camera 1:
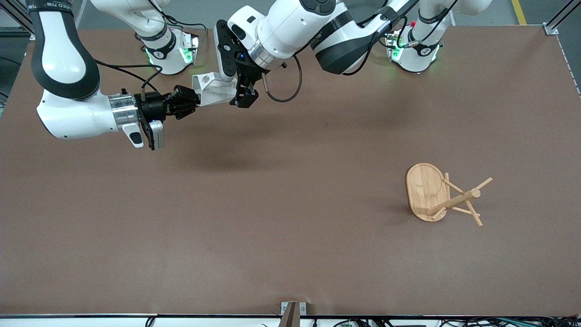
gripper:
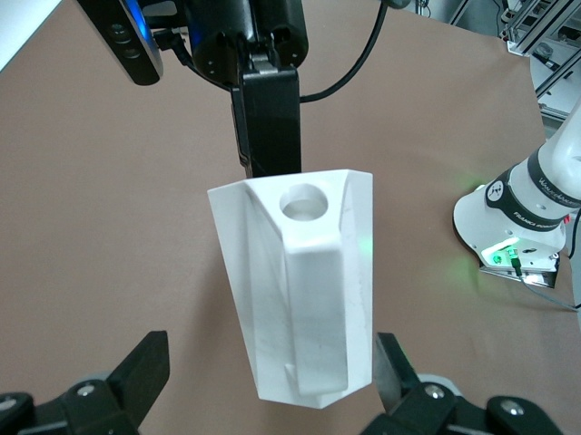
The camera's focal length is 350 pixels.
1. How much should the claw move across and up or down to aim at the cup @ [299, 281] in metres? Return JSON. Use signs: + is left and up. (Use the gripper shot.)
{"left_m": -0.013, "up_m": 0.035}
